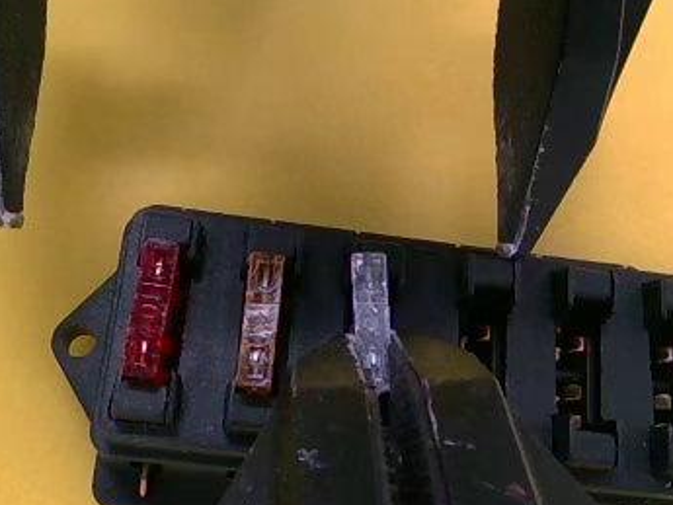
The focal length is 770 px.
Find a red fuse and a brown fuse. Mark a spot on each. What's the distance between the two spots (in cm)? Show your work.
Red fuse: pixel (157, 310), depth: about 11.2 cm
Brown fuse: pixel (262, 318), depth: about 11.4 cm
Gap across the image: about 1.5 cm
Depth gap = 11.4 - 11.2 = 0.2 cm
Total distance = sqrt(gap across the image^2 + depth gap^2) = sqrt(1.5^2 + 0.2^2) = 1.5 cm
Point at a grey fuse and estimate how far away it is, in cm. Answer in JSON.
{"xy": [367, 285], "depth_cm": 11.1}
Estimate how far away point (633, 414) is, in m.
0.120
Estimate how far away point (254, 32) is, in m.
0.158
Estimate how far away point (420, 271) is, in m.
0.122
